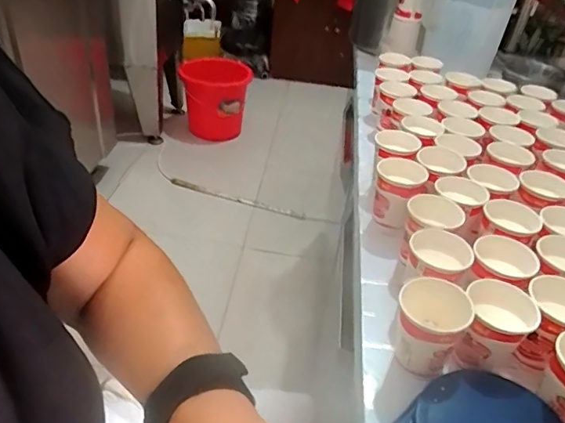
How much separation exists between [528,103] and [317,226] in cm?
116.9

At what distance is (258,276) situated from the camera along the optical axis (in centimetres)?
188.4

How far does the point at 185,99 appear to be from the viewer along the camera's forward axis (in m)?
2.615

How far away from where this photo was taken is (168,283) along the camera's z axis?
36.1 centimetres

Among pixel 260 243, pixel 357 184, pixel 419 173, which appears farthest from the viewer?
pixel 260 243

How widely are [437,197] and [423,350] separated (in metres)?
0.223

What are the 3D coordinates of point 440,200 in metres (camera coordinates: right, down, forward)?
(0.201, -0.014, 0.610)

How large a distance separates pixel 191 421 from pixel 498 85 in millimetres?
948

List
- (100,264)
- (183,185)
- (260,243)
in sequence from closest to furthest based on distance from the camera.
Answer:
1. (100,264)
2. (260,243)
3. (183,185)

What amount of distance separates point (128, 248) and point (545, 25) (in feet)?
4.552

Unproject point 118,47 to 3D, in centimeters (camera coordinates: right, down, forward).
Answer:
(-80.2, -80.4, 237.2)

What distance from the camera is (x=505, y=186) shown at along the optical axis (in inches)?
26.12

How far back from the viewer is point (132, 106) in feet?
7.952

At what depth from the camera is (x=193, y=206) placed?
2133 millimetres

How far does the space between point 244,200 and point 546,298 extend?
1.663 metres

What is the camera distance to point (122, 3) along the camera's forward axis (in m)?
2.337

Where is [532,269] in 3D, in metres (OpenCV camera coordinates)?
(0.272, 0.063, 0.523)

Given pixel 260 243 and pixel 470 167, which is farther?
pixel 260 243

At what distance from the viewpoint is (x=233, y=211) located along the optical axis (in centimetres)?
206.8

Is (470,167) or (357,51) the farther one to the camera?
(357,51)

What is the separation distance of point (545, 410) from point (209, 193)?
1.810 meters

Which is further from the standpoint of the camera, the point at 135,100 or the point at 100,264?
the point at 135,100

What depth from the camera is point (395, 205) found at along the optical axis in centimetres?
65.8
